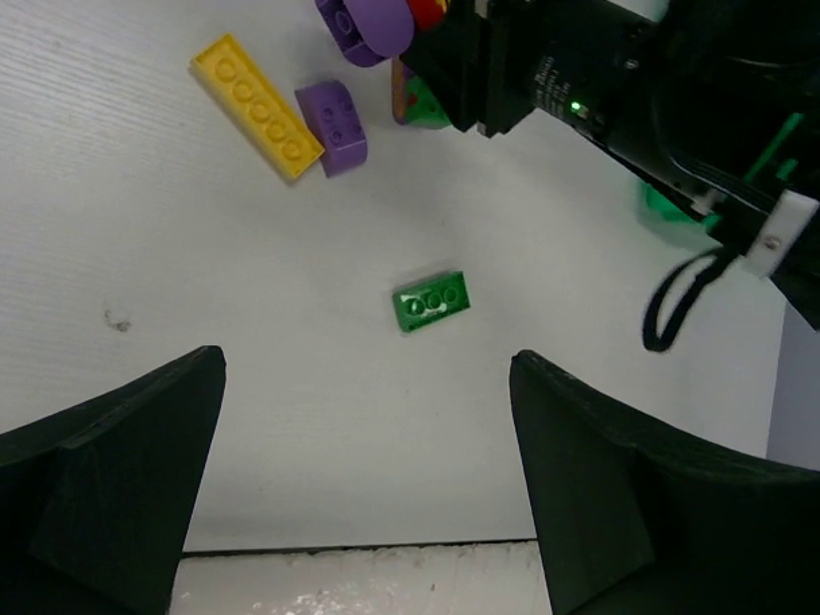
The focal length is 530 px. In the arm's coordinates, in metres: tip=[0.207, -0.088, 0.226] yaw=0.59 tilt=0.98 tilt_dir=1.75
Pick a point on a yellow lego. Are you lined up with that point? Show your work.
Yellow lego: pixel (224, 68)
Where the gripper would land if lowered vertically: (202, 319)
Gap right in the picture ≈ 0.011 m
Gap up in the picture ≈ 0.159 m
Picture right, in the arm's axes = (cos(yaw), sin(yaw)) = (cos(0.59), sin(0.59)) = (0.831, 0.556)
Picture up, in the arm's axes = (-sin(yaw), cos(yaw)) = (-0.556, 0.831)
Move = gap right × picture right + gap up × picture up = 0.011 × (0.831, 0.556) + 0.159 × (-0.556, 0.831) = (-0.079, 0.138) m
Target = tip + move = (0.207, -0.088) + (-0.079, 0.138) = (0.128, 0.050) m
Length of the move = √((-0.079)² + 0.138²) = 0.159 m
Lined up (within 0.02 m)? 0.159 ≥ 0.02, so no
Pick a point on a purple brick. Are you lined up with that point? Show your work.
Purple brick: pixel (327, 105)
Where the gripper would land if lowered vertically: (202, 319)
Gap right in the picture ≈ 0.076 m
Gap up in the picture ≈ 0.142 m
Picture right, in the arm's axes = (cos(yaw), sin(yaw)) = (cos(0.59), sin(0.59)) = (0.831, 0.556)
Picture up, in the arm's axes = (-sin(yaw), cos(yaw)) = (-0.556, 0.831)
Move = gap right × picture right + gap up × picture up = 0.076 × (0.831, 0.556) + 0.142 × (-0.556, 0.831) = (-0.016, 0.160) m
Target = tip + move = (0.207, -0.088) + (-0.016, 0.160) = (0.191, 0.072) m
Length of the move = √((-0.016)² + 0.160²) = 0.161 m
Lined up (within 0.02 m)? 0.161 ≥ 0.02, so no
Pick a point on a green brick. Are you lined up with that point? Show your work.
Green brick: pixel (437, 298)
Where the gripper would land if lowered vertically: (202, 319)
Gap right in the picture ≈ 0.176 m
Gap up in the picture ≈ 0.012 m
Picture right, in the arm's axes = (cos(yaw), sin(yaw)) = (cos(0.59), sin(0.59)) = (0.831, 0.556)
Picture up, in the arm's axes = (-sin(yaw), cos(yaw)) = (-0.556, 0.831)
Move = gap right × picture right + gap up × picture up = 0.176 × (0.831, 0.556) + 0.012 × (-0.556, 0.831) = (0.140, 0.108) m
Target = tip + move = (0.207, -0.088) + (0.140, 0.108) = (0.347, 0.020) m
Length of the move = √(0.140² + 0.108²) = 0.177 m
Lined up (within 0.02 m)? 0.177 ≥ 0.02, so no
